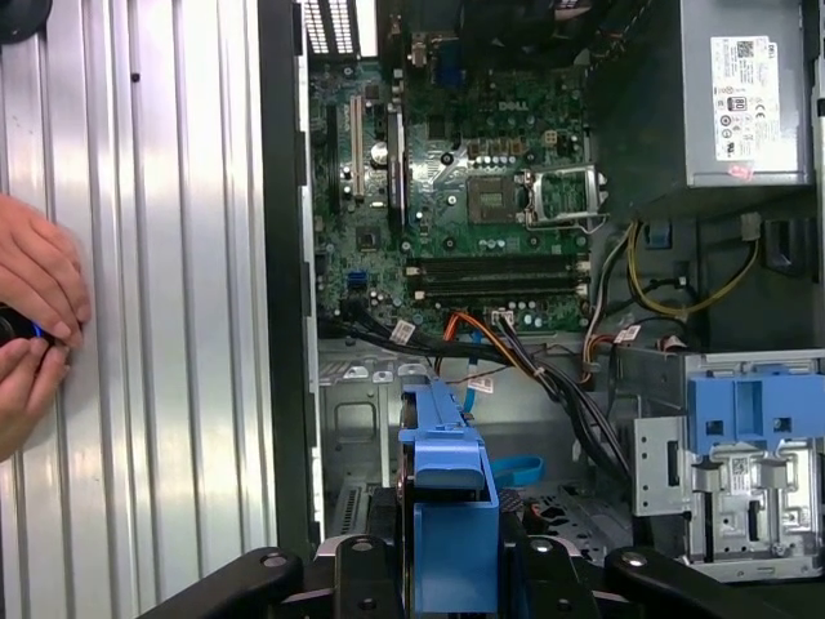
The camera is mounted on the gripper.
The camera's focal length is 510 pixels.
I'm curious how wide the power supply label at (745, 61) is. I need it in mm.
roughly 42 millimetres

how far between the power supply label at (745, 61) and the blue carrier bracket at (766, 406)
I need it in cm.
roughly 21.6 centimetres

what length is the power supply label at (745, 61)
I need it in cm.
roughly 7.7 centimetres

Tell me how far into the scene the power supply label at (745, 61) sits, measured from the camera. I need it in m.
roughly 0.318 metres

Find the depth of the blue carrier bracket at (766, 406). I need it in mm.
roughly 308 millimetres

